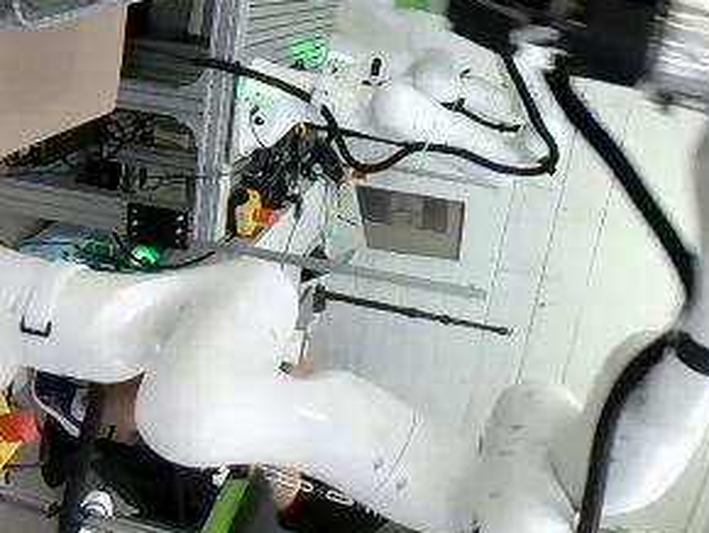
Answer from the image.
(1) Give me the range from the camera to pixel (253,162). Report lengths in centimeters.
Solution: Around 208.1 cm.
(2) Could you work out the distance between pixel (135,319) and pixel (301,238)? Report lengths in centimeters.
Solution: About 183.0 cm apart.
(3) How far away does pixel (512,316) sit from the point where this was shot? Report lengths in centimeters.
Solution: I'd estimate 402.7 cm.
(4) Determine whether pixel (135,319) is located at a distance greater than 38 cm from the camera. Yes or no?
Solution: yes
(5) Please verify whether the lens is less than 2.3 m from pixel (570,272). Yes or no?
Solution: no
